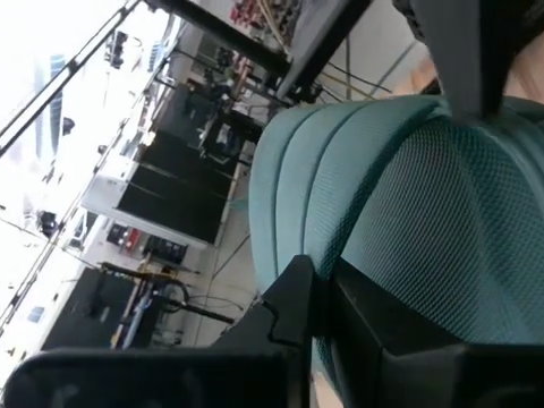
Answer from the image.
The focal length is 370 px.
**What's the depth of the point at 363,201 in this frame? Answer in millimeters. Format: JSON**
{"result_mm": 92}

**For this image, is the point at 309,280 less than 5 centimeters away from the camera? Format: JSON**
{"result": false}

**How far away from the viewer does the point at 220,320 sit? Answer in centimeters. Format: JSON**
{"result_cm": 349.6}

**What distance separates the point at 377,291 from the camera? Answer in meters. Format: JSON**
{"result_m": 0.079}

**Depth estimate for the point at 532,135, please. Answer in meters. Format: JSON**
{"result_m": 0.099}

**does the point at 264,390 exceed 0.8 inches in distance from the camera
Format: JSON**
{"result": true}

